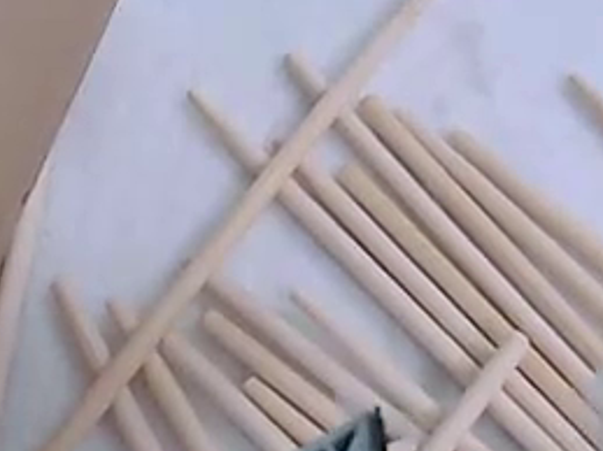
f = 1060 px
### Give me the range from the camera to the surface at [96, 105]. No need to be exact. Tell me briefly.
It's 23 cm away.

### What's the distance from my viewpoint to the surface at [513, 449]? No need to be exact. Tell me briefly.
It's roughly 20 cm from the lens.

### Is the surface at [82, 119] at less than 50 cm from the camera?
Yes.

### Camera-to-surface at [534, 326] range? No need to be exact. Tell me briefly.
Approximately 21 cm.

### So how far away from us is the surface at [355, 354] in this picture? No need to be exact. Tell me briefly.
Roughly 20 cm.

